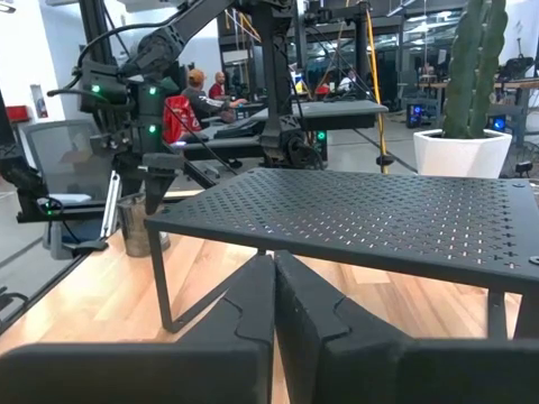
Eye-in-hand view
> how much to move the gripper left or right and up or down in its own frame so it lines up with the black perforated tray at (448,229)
right: 14.3cm / down: 5.6cm
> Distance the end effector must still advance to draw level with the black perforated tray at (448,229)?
14.9cm
